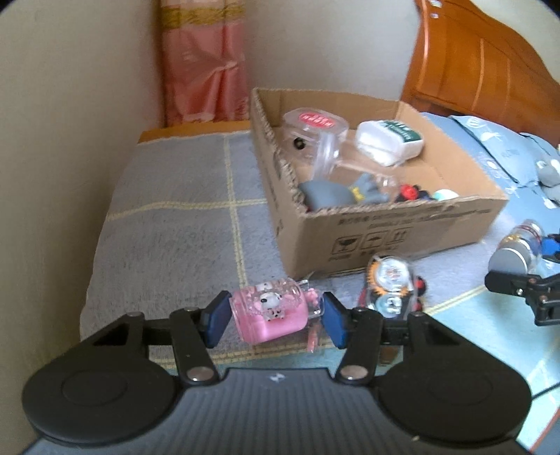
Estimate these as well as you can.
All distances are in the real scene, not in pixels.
the spot at pixel (314,121) to the spot at pixel (431,63) dist: 86.7 cm
the spot at pixel (179,124) to the spot at pixel (439,328) dist: 74.9 cm
the spot at pixel (369,405) to the spot at pixel (366,161) dist: 30.9 cm
viewer distance to the spot at pixel (430,160): 32.0 cm
camera-to-spot at pixel (314,121) distance: 28.3 cm
lens-to-spot at pixel (179,124) distance: 65.1 cm
